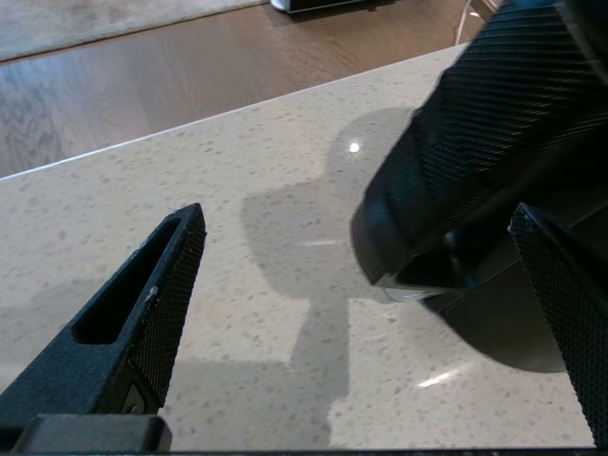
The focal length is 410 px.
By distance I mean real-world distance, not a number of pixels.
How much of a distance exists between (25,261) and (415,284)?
200mm

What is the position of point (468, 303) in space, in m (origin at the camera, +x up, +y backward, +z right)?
(-0.038, -0.201, 0.084)

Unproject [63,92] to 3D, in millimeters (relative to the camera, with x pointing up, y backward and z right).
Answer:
(421, -1299, -747)

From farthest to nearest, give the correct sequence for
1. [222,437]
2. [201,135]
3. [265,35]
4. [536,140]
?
1. [265,35]
2. [201,135]
3. [222,437]
4. [536,140]

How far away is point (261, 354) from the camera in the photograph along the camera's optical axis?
210 mm

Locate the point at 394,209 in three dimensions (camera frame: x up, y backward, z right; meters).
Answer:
(0.006, -0.125, 0.028)

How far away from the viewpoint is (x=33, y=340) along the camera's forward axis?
203 mm

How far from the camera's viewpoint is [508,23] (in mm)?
83

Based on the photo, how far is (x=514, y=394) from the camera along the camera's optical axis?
213 mm

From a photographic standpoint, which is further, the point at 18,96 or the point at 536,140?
the point at 18,96

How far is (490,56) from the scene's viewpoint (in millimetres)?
87

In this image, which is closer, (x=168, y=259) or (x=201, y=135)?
(x=168, y=259)

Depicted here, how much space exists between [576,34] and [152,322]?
3.93 inches

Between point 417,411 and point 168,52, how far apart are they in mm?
1473

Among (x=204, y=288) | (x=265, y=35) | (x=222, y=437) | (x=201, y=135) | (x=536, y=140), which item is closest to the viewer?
(x=536, y=140)

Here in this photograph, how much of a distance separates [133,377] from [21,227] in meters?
0.19

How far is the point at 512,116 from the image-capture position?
3.34 inches

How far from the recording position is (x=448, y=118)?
9.8 centimetres

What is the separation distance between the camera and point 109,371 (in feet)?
0.23

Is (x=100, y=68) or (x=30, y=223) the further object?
(x=100, y=68)

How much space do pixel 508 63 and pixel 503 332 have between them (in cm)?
15.8

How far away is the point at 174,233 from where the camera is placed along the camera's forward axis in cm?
10.8

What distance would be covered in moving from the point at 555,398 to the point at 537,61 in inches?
8.20
